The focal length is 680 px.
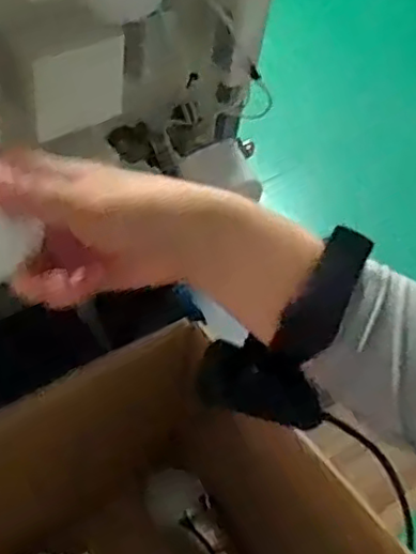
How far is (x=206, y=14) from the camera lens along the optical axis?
2.142 ft

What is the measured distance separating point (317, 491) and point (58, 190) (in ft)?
1.03

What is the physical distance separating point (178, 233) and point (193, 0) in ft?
1.17

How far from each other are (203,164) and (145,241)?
339mm

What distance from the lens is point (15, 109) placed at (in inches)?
23.69

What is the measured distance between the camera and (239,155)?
2.310ft

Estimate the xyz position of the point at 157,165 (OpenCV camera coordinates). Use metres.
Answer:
(-0.055, -0.122, 0.738)

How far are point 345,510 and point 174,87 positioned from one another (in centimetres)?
41.9

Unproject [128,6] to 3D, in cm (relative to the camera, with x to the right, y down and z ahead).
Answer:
(-5.3, -18.4, 44.5)

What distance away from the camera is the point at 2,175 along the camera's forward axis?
0.988 feet

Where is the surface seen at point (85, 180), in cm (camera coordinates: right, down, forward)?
(-6.1, -4.8, 33.2)

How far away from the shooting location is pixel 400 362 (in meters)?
0.36

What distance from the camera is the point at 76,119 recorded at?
1.925 ft

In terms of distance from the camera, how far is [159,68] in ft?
2.17

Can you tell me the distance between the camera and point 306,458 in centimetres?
51.1

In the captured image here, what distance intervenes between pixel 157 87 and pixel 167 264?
1.177 ft

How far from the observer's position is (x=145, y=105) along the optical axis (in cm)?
68.7
